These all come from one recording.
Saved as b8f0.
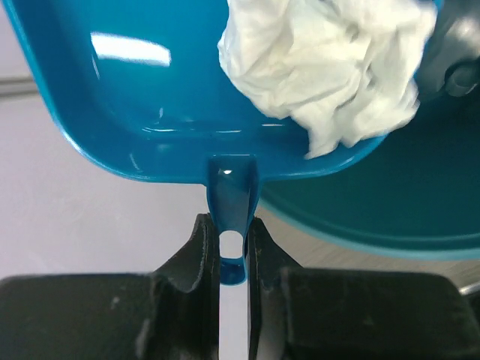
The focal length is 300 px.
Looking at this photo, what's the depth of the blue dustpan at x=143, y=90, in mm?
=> Looks like 111mm.
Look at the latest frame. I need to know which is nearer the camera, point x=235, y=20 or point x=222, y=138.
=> Going with point x=235, y=20.
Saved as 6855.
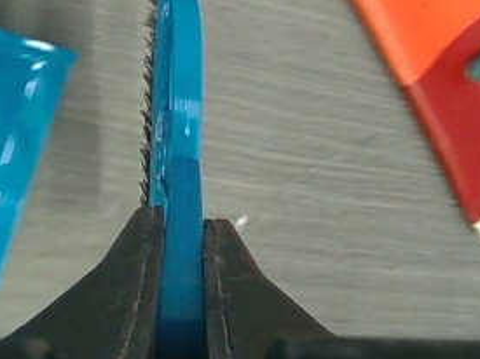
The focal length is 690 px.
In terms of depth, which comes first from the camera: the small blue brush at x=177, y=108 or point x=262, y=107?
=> The small blue brush at x=177, y=108 is in front.
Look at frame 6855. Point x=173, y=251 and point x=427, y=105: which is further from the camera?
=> Point x=427, y=105 is further away.
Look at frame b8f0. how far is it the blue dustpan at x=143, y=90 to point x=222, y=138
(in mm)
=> My estimate is 35mm.
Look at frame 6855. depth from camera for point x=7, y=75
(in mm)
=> The camera is 270mm from point x=7, y=75.
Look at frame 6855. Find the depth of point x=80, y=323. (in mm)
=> Around 87mm.
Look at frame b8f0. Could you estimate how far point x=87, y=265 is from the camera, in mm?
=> About 426mm.
